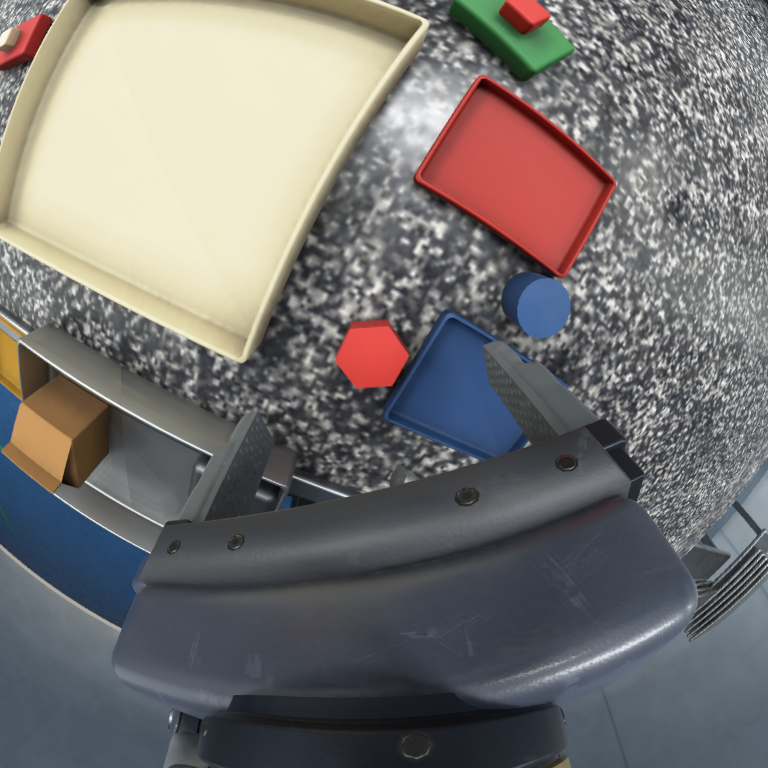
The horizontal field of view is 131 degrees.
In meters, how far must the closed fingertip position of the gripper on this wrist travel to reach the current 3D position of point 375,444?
0.118

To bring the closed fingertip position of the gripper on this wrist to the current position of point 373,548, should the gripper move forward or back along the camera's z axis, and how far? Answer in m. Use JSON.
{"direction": "back", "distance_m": 0.101}

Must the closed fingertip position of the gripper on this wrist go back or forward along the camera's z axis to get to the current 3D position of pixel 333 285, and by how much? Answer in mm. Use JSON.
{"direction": "forward", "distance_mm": 53}

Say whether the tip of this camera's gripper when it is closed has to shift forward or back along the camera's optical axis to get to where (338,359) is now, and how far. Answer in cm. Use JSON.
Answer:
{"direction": "forward", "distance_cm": 5.9}

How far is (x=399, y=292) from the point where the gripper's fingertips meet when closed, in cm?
8.9

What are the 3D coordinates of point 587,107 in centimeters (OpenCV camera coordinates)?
(14.7, -19.9, 15.0)

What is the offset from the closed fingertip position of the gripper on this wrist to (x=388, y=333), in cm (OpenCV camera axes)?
(0.9, -3.8, 5.3)

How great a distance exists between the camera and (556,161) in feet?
0.557

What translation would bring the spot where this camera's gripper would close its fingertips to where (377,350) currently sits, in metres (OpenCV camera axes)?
(0.002, -0.028, 0.057)

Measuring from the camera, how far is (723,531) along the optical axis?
1.923 m

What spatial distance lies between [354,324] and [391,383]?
46 millimetres

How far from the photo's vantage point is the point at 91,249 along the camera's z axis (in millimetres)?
176

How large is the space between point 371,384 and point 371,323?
0.133ft

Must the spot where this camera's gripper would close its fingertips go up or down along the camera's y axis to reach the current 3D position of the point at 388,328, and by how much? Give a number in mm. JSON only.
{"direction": "up", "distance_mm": 41}

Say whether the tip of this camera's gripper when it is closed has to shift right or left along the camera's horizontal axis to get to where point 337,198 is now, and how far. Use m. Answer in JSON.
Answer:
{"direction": "left", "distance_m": 0.023}

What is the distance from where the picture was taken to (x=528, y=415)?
0.103 metres

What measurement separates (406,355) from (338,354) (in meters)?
0.044

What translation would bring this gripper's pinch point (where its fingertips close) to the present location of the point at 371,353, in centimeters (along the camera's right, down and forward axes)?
(-0.2, -2.6, 5.8)

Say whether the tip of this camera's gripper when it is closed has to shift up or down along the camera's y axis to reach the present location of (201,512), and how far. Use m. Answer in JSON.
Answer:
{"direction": "down", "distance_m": 0.038}

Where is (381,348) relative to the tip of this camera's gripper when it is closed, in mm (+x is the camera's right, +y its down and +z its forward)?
(4, -29, 57)
